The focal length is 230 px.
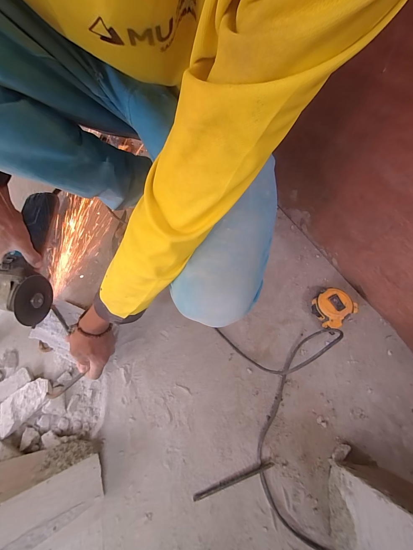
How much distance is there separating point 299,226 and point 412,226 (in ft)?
0.745

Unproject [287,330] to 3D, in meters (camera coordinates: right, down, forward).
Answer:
(0.180, 0.122, 0.513)

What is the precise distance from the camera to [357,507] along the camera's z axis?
1.115 feet

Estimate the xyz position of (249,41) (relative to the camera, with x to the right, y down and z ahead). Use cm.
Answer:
(2.3, -12.8, 12.7)

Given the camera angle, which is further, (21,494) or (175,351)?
(175,351)

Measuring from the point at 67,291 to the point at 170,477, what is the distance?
1.456 ft

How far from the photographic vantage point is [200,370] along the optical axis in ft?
1.600

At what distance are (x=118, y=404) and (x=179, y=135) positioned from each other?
49.1 cm

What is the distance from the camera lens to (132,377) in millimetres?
485

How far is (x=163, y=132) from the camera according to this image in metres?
0.295

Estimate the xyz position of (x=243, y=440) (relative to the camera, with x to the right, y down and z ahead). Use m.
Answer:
(0.071, 0.313, 0.439)

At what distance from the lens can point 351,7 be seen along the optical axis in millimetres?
107

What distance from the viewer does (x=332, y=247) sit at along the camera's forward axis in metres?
0.546

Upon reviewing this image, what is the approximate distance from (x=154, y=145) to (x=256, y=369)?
439 mm

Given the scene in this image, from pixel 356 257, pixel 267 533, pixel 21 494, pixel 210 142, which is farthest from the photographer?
pixel 356 257

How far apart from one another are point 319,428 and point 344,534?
137 mm

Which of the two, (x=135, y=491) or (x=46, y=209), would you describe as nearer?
(x=135, y=491)

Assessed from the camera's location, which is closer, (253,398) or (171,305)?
(253,398)

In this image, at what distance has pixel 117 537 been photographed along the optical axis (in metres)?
0.396

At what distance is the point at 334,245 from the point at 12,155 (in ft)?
1.938

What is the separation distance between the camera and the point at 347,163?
18.13 inches

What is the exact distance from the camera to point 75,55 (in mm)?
256

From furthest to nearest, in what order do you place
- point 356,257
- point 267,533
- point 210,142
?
point 356,257 → point 267,533 → point 210,142
